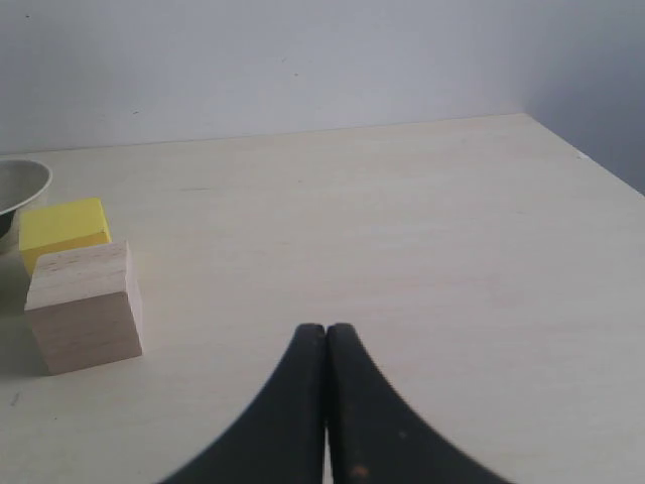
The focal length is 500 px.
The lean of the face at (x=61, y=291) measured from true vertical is 89°.
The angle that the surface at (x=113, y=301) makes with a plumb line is 0°.
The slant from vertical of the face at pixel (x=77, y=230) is 88°.
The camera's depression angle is 35°.
